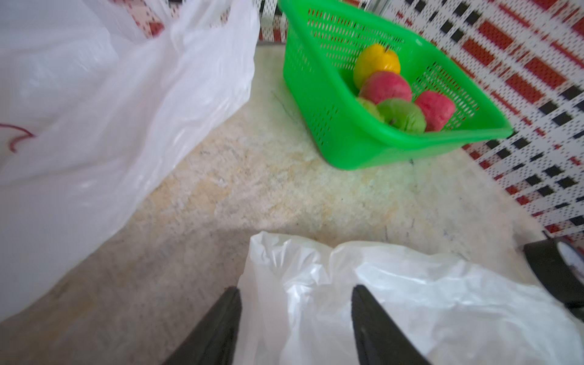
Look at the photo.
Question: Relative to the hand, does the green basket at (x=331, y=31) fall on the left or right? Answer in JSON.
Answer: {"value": "right"}

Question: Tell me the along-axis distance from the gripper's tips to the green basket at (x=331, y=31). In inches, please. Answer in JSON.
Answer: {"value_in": 13.5}

